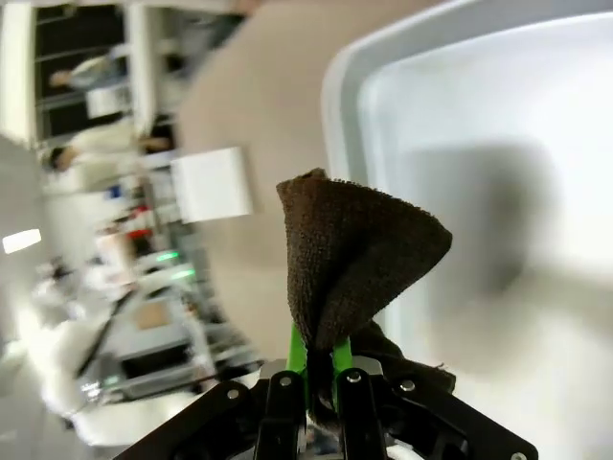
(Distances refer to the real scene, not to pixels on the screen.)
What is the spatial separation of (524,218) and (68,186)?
5.190m

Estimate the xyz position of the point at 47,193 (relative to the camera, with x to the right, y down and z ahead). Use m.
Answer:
(-3.603, -0.608, 3.889)

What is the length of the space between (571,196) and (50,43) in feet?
18.825

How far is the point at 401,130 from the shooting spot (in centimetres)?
23.8

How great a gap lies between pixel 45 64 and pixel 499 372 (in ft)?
18.577

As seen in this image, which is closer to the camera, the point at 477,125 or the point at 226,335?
the point at 477,125

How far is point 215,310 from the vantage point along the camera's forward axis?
91.76 inches

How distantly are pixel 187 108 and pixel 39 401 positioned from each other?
320.2cm

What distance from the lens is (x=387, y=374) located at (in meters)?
0.106

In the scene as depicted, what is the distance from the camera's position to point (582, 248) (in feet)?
0.471

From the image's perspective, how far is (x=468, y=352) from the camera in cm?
22.9

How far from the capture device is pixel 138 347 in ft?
15.360

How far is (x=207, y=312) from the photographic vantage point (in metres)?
2.279

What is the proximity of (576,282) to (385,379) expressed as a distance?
133 millimetres

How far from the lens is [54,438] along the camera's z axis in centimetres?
217.7

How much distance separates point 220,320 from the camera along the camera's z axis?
2.336 meters

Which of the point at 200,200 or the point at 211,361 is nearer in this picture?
the point at 200,200

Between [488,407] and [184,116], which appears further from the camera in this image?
[184,116]

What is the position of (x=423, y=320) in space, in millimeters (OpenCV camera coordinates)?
(94, 67, 265)

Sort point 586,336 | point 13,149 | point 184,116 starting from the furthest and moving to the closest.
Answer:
point 13,149 > point 184,116 > point 586,336

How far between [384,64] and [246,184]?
34.1cm

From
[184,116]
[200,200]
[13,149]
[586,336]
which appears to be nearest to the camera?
[586,336]

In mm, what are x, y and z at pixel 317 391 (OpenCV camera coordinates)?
(4, 54, 115)
